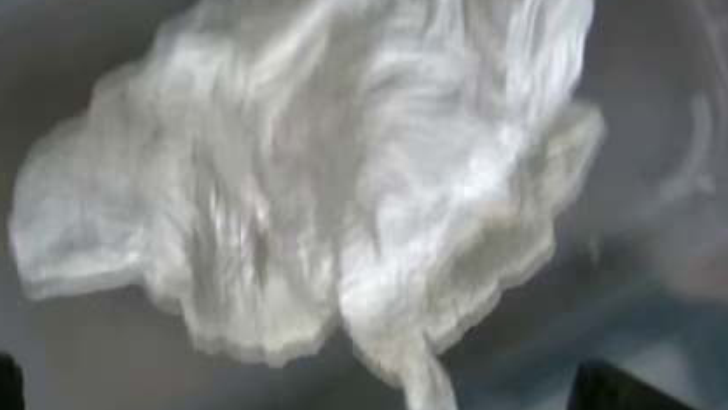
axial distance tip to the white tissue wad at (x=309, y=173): 73 mm
